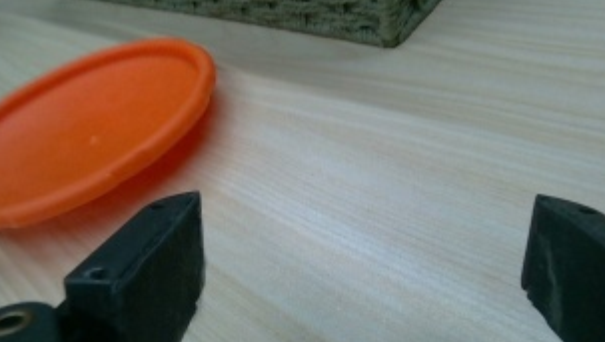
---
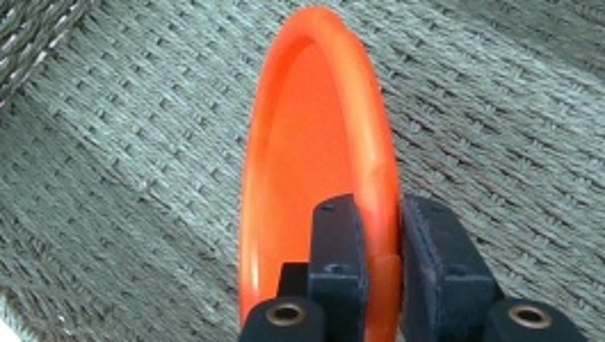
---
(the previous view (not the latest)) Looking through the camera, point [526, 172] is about 15.4 centimeters away.
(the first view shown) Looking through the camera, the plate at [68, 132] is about 25.1 centimeters away.
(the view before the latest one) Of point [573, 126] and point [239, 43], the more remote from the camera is point [239, 43].
